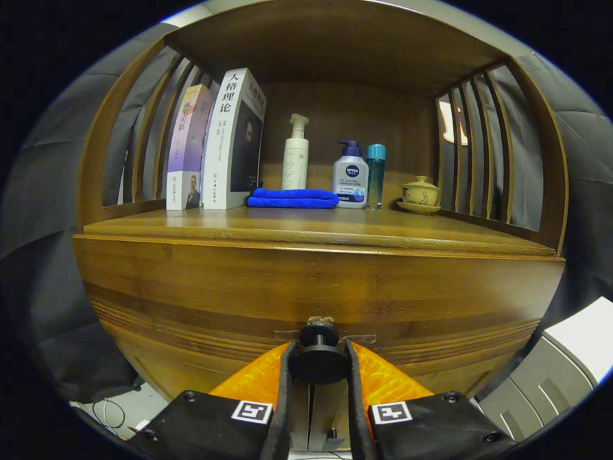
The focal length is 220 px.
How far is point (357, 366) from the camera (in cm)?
10.9
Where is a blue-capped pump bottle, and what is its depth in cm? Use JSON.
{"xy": [350, 174], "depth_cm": 34.8}
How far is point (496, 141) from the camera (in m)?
0.240
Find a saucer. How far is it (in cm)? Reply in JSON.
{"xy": [419, 209], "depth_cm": 38.7}
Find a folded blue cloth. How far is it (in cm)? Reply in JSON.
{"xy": [292, 199], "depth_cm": 30.8}
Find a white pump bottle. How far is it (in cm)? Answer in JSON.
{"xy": [295, 152], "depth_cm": 34.0}
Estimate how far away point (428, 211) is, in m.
0.386
